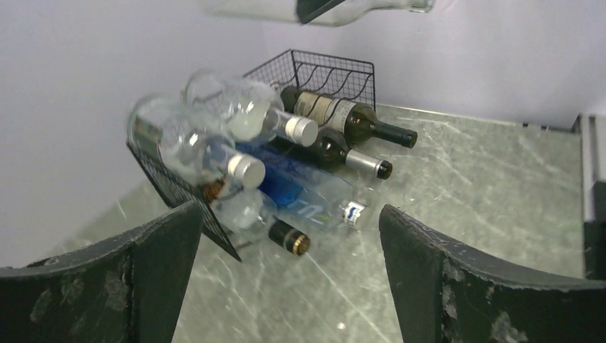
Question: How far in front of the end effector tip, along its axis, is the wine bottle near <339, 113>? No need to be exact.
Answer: 35 centimetres

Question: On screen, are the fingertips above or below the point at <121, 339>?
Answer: above

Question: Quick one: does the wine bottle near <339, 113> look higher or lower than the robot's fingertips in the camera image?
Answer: higher

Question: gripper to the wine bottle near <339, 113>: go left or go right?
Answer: right

